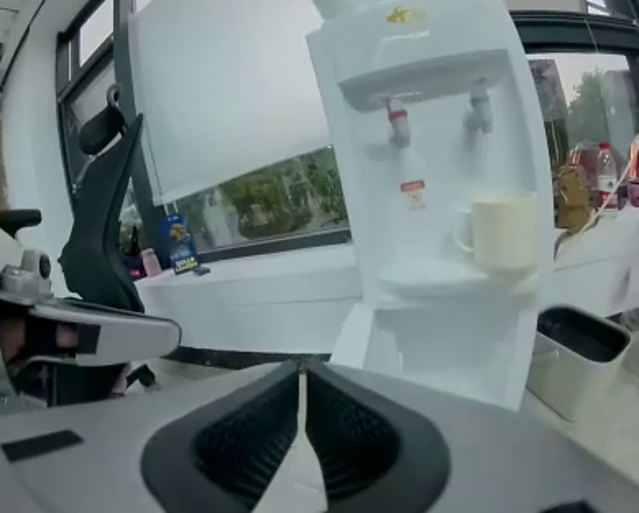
Say the depth of the surface at (181, 66).
939mm
What depth would a depth sensor at the camera report for the surface at (230, 27)?
828mm
Estimate how far from the lens the surface at (508, 84) is.
254mm
Tell me which of the surface at (436, 194) and the surface at (511, 314) is more distant from the lens.
the surface at (511, 314)
Depth-wise, the surface at (288, 344) or the surface at (526, 178): which comes first?
the surface at (526, 178)
Now find how far the surface at (511, 314) is from the surface at (526, 178).
248mm
how far apart the surface at (288, 344) and the surface at (436, 194)
677mm
